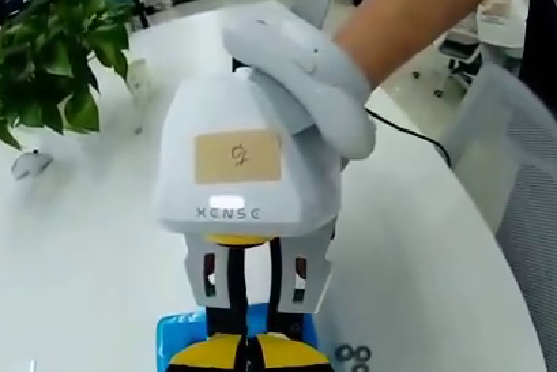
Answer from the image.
Prompt: If this image were mirrored top-to-bottom, would the tan sticker at (245, 156) then be to the left or right of the potted plant at (40, 78)?
Response: right

Prompt: Trading the positions of the tan sticker at (245, 156) and the potted plant at (40, 78), which of them, the potted plant at (40, 78) or the tan sticker at (245, 156), moves to the right?
Response: the potted plant

